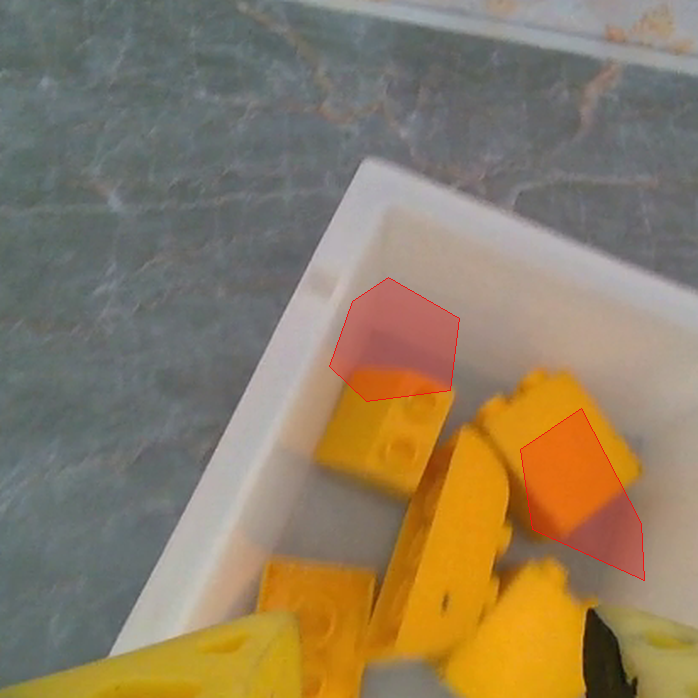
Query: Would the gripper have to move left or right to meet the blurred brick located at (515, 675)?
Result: right
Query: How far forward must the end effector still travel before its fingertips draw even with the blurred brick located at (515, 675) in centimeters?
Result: 5.3
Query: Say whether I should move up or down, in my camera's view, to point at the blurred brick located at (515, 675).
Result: down
